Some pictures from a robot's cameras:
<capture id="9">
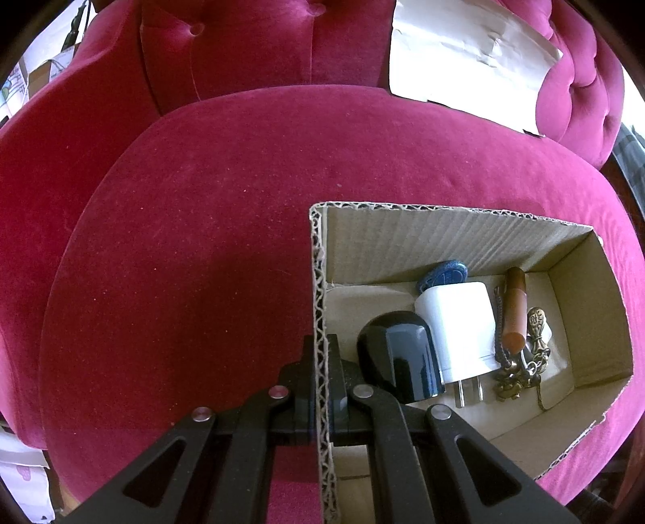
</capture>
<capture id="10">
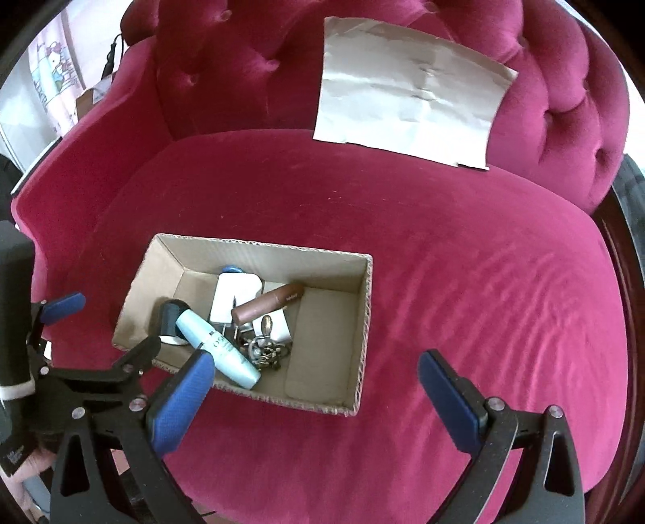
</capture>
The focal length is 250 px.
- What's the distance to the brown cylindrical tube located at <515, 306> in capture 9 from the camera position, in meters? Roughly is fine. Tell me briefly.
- I'd estimate 0.11 m.
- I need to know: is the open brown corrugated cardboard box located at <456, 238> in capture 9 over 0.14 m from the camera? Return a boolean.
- false
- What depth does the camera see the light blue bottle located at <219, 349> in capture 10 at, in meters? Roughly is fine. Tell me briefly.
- The camera is 0.19 m from the light blue bottle located at <219, 349> in capture 10.
